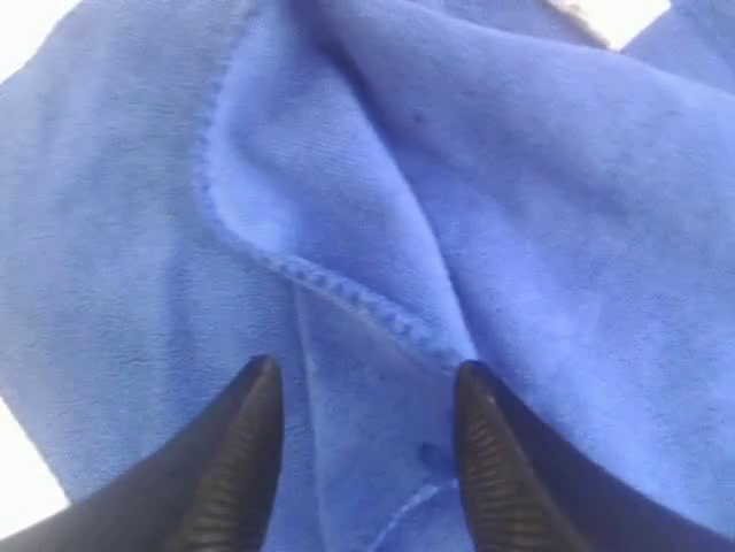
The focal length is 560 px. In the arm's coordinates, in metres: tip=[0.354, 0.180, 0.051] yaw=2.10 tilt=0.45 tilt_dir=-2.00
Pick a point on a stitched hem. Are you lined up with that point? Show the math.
Stitched hem: at (345, 292)
Where the gripper would land: (390, 376)
Error right in the image ≈ -0.011 m
Error up in the image ≈ 0.023 m
Image right, in the arm's axes = (cos(yaw), sin(yaw)) = (cos(2.10), sin(2.10)) = (-0.505, 0.863)
Image up, in the arm's axes = (-sin(yaw), cos(yaw)) = (-0.863, -0.505)
Move = error right · image right + error up · image up = -0.011 · (-0.505, 0.863) + 0.023 · (-0.863, -0.505) = (-0.014, -0.021) m
New position = tip + move = (0.354, 0.180) + (-0.014, -0.021) = (0.340, 0.159) m
Length of the move = √((-0.014)² + (-0.021)²) = 0.025 m
Lined up (within 0.02 m)? 0.025 ≥ 0.02, so no
